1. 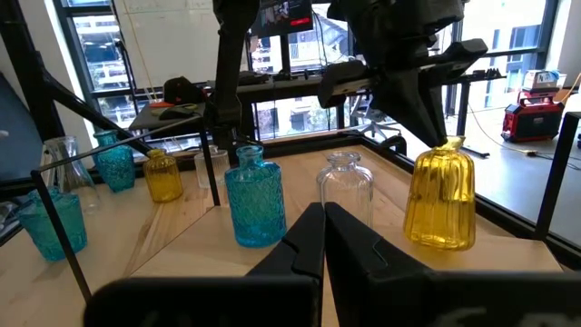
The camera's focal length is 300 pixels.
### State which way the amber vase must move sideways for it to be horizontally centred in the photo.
left

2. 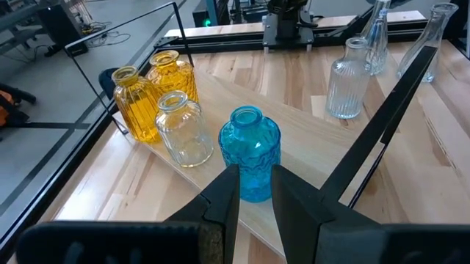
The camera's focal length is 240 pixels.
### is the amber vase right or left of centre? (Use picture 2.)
left

